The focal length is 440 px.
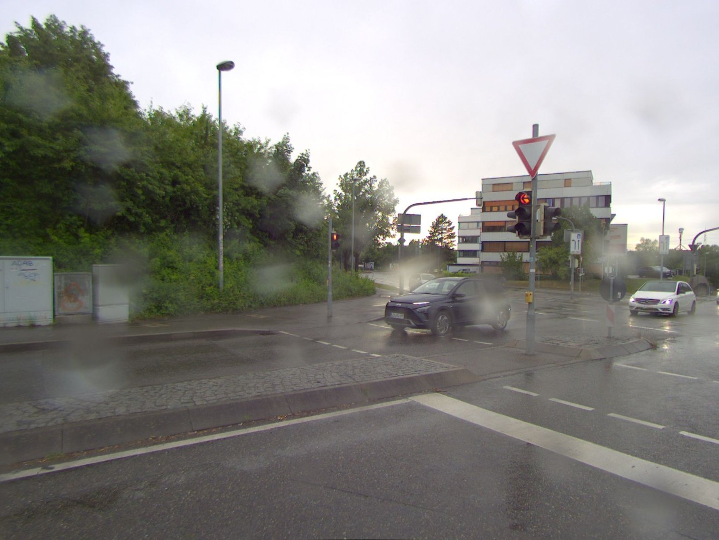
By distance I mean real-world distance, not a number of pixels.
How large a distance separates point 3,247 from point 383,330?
10.3 m

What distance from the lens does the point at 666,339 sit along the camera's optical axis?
1075 cm

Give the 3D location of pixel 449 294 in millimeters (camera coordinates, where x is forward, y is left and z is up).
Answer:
(11809, -2418, -646)

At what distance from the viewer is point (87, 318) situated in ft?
36.2

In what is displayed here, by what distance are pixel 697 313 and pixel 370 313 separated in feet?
48.0

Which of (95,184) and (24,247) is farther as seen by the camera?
(95,184)

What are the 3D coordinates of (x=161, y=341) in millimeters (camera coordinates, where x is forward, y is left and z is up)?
(9230, 4096, -1419)

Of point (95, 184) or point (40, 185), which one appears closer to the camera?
point (40, 185)

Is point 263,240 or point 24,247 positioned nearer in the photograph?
point 24,247

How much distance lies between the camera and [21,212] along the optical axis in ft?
42.1

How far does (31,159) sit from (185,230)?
6.60 m

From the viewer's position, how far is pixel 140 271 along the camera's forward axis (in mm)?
14182

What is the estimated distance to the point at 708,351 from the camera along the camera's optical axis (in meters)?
8.96

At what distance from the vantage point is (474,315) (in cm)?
1210

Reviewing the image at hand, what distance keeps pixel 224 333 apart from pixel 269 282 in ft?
24.1

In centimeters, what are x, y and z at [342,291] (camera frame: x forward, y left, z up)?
(2239, 85, -105)

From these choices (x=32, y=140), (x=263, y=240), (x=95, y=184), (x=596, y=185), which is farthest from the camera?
(x=596, y=185)

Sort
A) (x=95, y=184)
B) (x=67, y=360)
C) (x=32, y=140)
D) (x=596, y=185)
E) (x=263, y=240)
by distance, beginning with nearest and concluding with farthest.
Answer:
(x=67, y=360)
(x=32, y=140)
(x=95, y=184)
(x=263, y=240)
(x=596, y=185)

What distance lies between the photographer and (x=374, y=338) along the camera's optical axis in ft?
33.3

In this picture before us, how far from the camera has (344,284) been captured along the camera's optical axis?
23009 millimetres

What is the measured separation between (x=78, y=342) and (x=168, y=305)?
13.9ft

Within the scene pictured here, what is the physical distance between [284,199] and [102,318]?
12.1 meters

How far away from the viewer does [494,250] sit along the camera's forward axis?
7220cm
